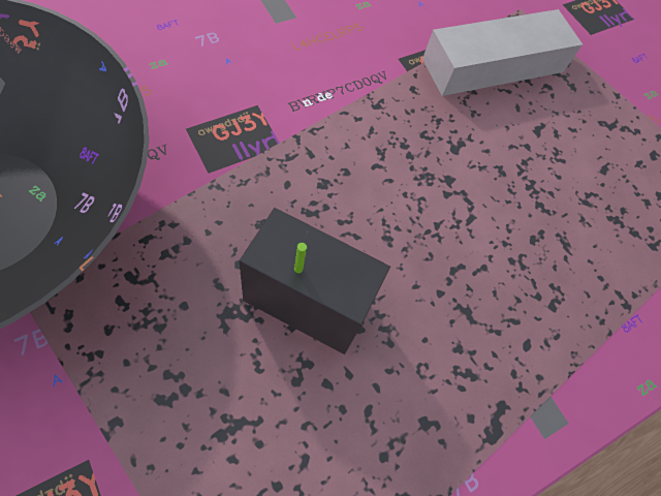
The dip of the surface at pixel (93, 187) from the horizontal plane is 43 degrees.
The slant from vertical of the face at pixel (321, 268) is 90 degrees.
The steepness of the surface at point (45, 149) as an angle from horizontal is 41 degrees.
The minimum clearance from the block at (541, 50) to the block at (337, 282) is 191 mm.
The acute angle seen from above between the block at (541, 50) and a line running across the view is 19 degrees.
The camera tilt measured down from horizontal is 64 degrees.
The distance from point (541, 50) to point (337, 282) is 279 mm.
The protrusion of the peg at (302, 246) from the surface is 27 mm.
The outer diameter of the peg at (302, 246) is 4 mm.
